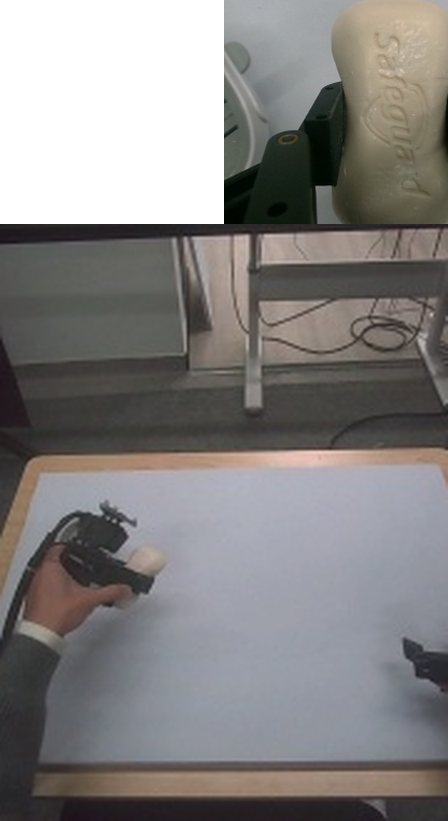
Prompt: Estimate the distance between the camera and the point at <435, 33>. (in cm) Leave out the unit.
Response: 7

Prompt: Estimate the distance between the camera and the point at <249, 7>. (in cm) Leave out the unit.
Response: 19

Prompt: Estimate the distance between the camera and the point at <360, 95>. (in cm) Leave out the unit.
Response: 8

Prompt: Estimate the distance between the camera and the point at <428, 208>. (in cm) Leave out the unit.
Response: 7

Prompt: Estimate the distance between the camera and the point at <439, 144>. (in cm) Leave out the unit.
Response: 8

